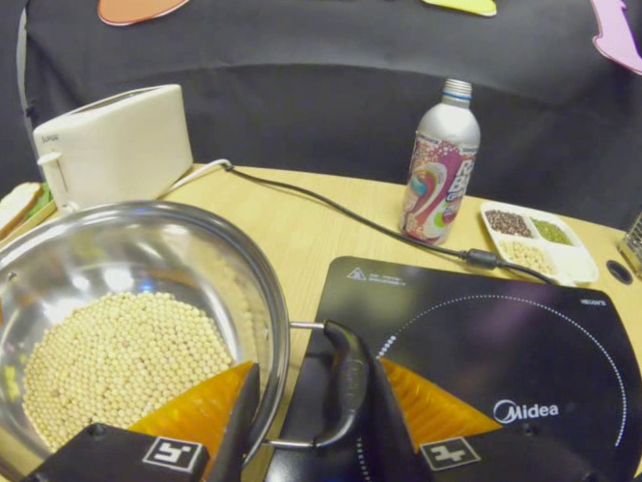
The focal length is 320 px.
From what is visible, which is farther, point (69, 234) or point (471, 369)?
point (69, 234)

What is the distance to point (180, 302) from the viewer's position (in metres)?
0.22

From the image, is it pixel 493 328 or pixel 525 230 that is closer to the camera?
pixel 493 328

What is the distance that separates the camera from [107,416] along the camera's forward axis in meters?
0.13

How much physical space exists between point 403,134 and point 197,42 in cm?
44.0

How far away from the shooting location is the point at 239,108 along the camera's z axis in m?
0.53

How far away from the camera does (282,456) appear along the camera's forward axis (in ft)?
0.38

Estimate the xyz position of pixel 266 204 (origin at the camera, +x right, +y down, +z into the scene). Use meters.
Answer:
(-0.071, -0.055, 0.405)

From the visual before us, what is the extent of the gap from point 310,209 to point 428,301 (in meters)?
0.23

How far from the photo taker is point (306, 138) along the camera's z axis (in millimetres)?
562

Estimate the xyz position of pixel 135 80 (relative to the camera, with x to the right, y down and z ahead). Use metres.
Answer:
(-0.376, -0.380, 0.474)

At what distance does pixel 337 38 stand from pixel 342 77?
3.51 inches

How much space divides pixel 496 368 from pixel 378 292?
0.11 m

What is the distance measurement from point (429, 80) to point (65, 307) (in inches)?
24.76

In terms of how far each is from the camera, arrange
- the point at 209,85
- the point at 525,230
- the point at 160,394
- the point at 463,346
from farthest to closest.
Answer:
the point at 209,85, the point at 525,230, the point at 463,346, the point at 160,394

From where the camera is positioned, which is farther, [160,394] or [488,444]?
[160,394]

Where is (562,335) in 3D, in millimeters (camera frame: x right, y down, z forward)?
(188, 80, 175)

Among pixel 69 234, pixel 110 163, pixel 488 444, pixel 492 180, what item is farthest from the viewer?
pixel 492 180

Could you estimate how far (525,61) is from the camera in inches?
15.29

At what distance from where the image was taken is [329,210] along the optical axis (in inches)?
15.74

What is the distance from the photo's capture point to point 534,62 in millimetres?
383

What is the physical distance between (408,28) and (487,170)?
34.5 centimetres

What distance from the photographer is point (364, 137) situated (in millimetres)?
547
